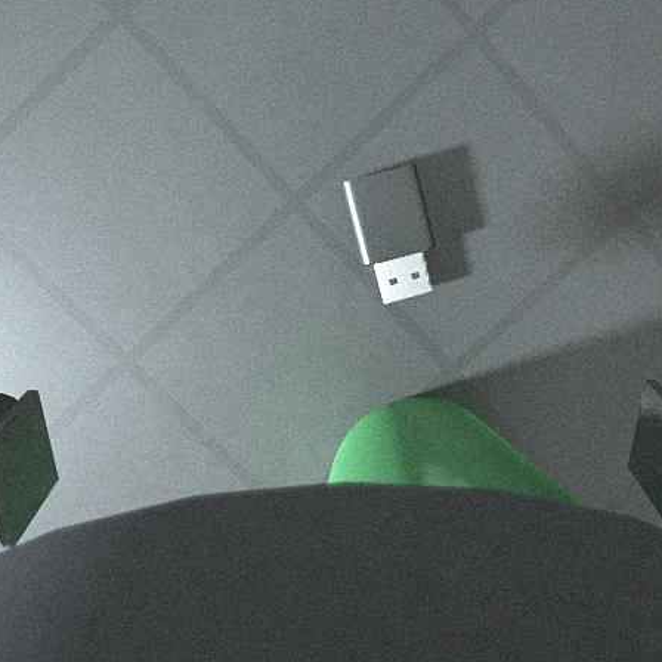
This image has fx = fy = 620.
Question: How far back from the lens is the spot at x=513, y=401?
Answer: About 0.163 m.

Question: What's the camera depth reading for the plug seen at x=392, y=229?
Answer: About 0.146 m.

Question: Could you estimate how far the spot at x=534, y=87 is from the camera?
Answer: About 0.148 m.

